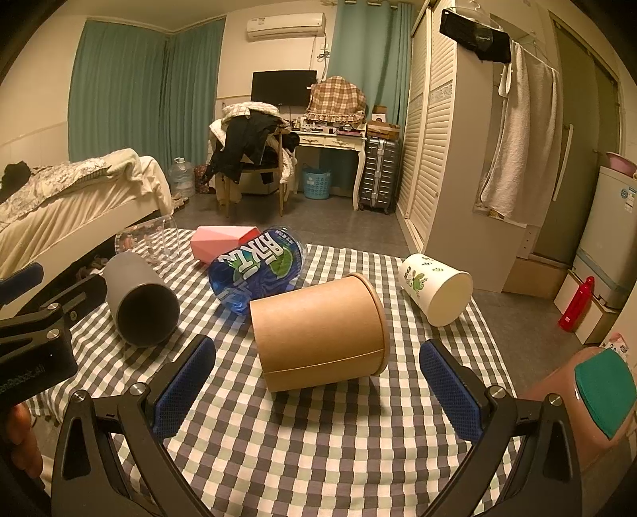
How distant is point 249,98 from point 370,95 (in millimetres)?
1363

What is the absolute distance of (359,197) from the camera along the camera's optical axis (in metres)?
2.266

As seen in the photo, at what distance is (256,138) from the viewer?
1358 mm

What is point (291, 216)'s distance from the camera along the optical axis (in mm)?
2015

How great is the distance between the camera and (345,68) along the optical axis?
194.4 centimetres

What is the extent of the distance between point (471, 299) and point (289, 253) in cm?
26.6

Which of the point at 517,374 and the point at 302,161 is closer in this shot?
the point at 517,374

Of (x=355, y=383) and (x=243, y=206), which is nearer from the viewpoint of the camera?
(x=355, y=383)

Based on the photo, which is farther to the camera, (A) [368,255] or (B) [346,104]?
(B) [346,104]

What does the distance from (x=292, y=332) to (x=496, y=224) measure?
1.316 meters

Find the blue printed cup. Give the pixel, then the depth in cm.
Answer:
(256, 268), 22.5 cm

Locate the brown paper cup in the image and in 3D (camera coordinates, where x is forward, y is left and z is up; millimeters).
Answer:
[321, 330], at (152, -2, -40)

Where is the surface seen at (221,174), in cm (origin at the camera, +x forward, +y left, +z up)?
(180.5, 79.4, 75.6)

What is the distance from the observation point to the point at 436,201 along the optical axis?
1.078 metres

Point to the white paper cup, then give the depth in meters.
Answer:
(436,288), 0.231 meters

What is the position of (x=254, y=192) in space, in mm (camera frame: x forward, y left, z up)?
(2338, 650, 748)

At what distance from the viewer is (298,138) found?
70.56 inches

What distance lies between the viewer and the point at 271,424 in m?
0.151

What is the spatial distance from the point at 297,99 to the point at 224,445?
2.804 meters

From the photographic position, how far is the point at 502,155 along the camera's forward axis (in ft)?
2.774
